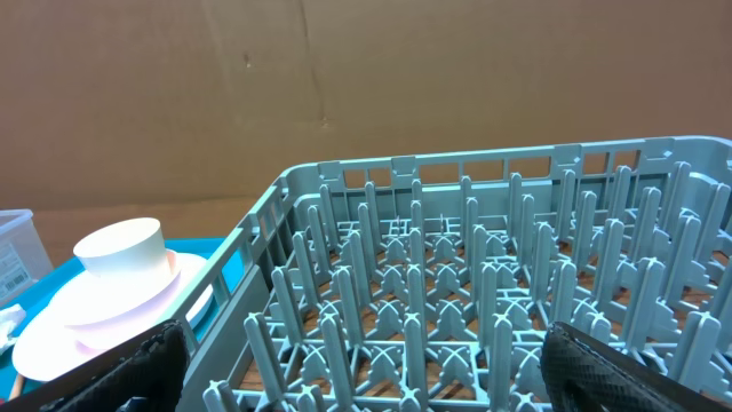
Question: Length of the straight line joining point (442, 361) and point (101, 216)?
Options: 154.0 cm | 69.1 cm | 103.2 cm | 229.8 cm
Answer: 69.1 cm

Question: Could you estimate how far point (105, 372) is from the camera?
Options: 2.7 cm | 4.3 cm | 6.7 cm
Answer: 6.7 cm

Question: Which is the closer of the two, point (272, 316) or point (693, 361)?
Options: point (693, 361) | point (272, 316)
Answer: point (693, 361)

